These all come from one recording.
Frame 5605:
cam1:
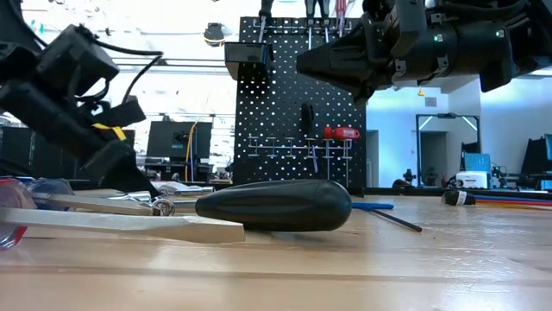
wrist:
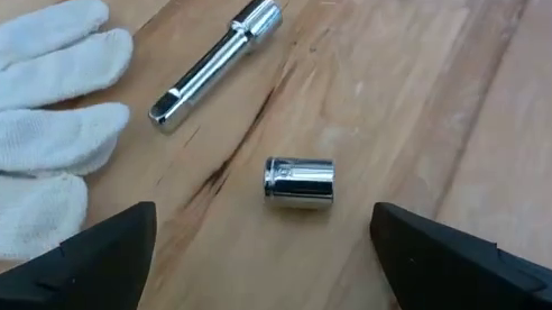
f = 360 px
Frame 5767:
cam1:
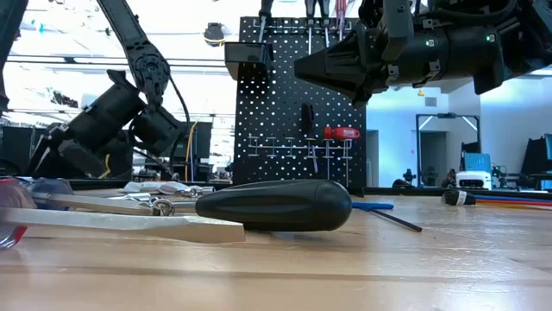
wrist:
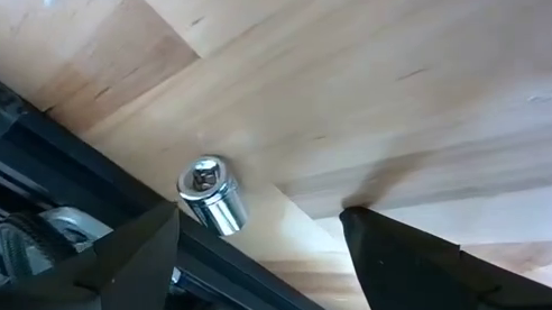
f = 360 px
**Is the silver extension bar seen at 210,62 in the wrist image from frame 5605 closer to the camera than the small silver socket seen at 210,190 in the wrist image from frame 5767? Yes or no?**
no

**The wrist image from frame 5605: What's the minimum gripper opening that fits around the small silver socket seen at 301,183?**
2.1cm

